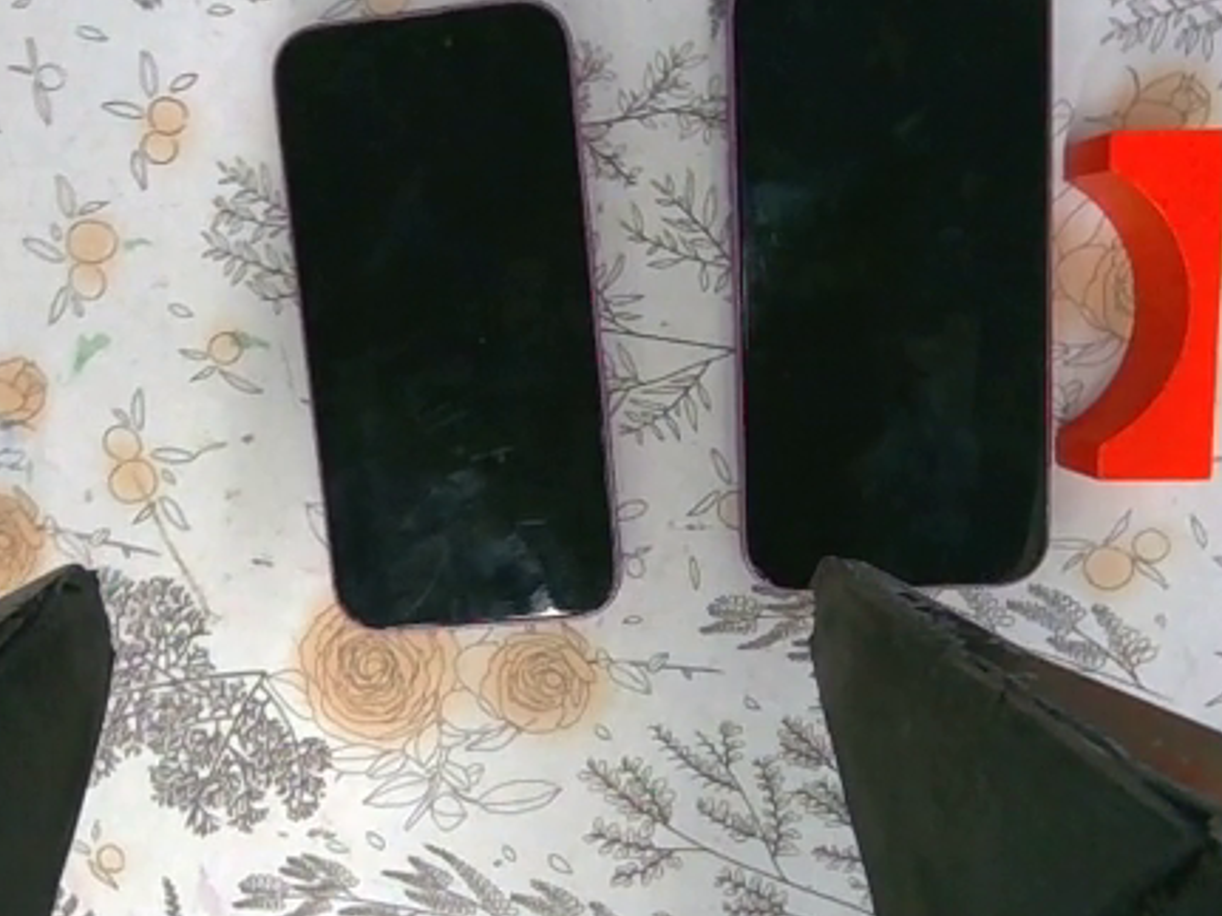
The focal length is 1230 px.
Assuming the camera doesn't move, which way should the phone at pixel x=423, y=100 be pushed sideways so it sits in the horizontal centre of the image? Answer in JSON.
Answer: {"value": "right"}
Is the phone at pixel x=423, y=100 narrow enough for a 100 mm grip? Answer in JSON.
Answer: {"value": true}
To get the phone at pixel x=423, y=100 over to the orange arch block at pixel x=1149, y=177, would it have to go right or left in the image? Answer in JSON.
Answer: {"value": "right"}
